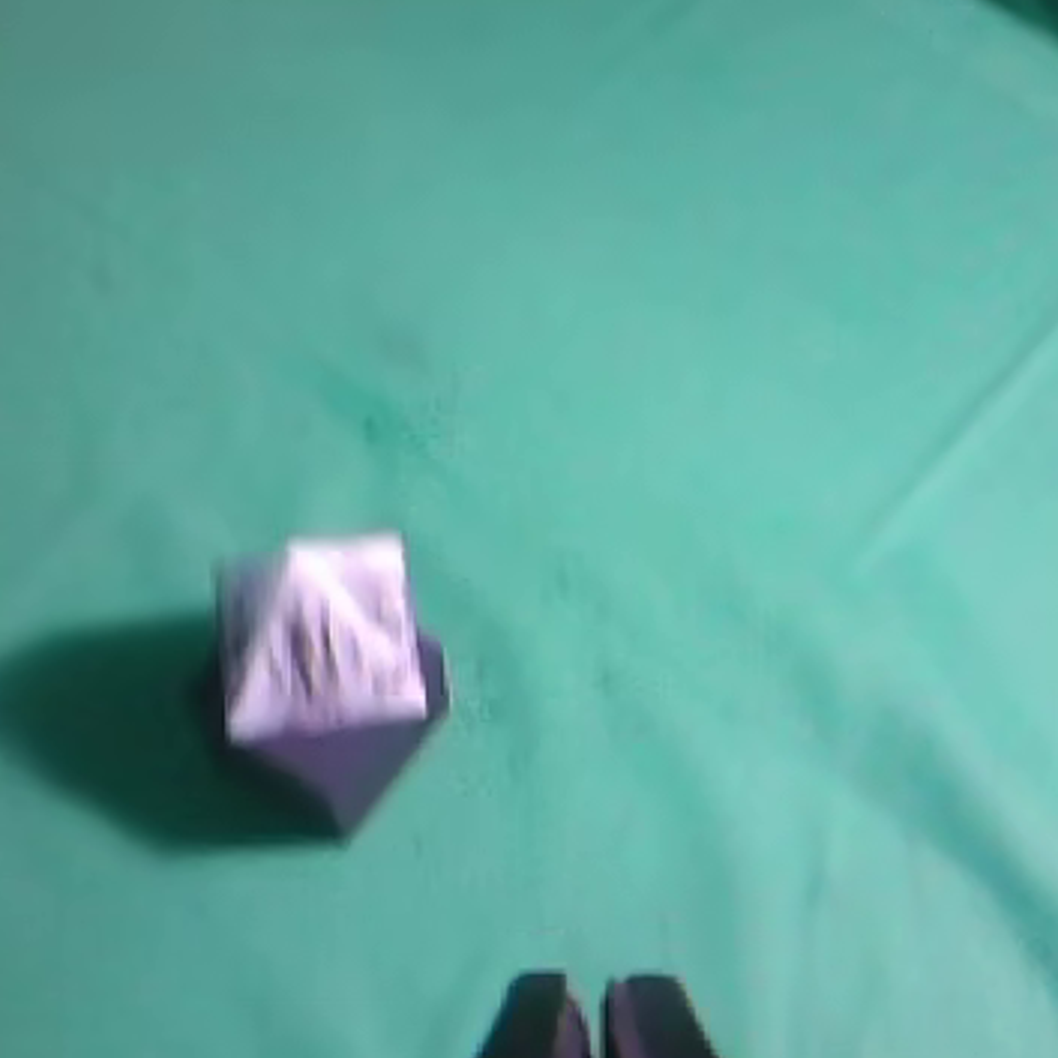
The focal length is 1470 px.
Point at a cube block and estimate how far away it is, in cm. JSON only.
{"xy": [352, 765], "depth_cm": 45.5}
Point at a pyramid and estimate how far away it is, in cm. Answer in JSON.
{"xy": [328, 642], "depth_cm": 43.3}
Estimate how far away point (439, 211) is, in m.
0.593
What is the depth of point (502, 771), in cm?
50.1
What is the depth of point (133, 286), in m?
0.570
